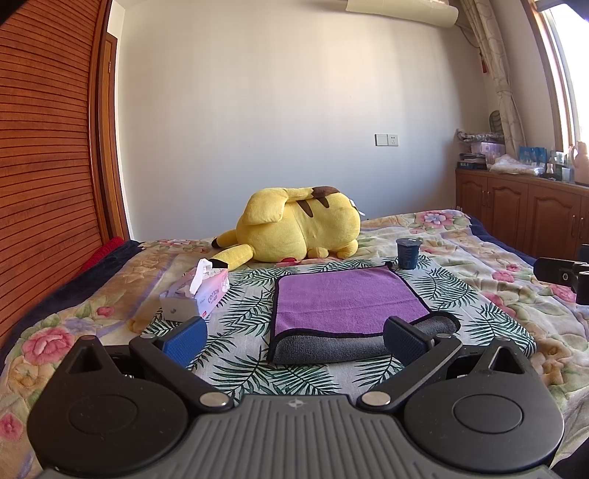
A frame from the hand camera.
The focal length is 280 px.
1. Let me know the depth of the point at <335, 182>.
176.7 cm.
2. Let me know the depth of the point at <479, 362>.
7.0 cm.
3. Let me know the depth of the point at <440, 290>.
52.0 cm.
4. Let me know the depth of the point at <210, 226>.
182.4 cm.
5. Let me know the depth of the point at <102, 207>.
79.2 cm.
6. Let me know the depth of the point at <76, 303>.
48.7 cm.
